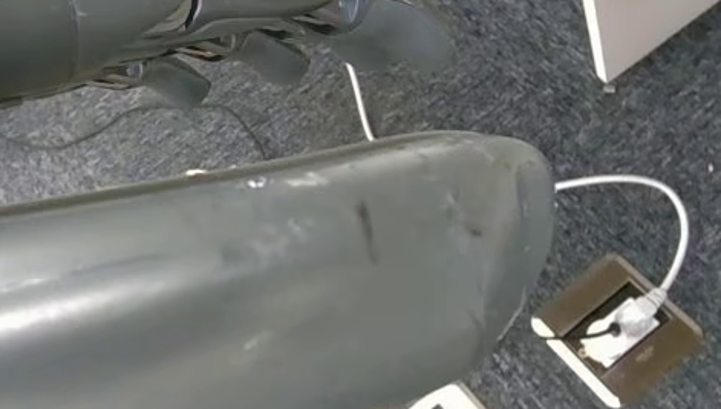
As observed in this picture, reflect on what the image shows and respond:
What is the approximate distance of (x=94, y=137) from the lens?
0.90m

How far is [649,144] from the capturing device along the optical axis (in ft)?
2.56

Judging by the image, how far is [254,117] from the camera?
88.1 cm

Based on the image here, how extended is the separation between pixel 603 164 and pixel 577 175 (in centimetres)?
3.1

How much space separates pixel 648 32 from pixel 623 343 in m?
0.35

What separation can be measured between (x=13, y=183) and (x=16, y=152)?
0.05 meters

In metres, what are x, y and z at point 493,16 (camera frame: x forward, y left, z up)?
(0.891, -0.171, 0.246)

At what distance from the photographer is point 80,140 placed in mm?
906

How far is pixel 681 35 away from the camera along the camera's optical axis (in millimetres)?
837

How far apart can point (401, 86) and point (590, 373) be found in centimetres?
40.7

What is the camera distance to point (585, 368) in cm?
68.2

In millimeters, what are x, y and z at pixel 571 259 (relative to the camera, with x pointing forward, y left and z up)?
(734, -222, -59)

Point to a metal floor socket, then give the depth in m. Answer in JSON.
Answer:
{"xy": [620, 331], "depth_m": 0.687}

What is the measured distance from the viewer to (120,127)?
35.66 inches

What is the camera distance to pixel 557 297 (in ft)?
2.35
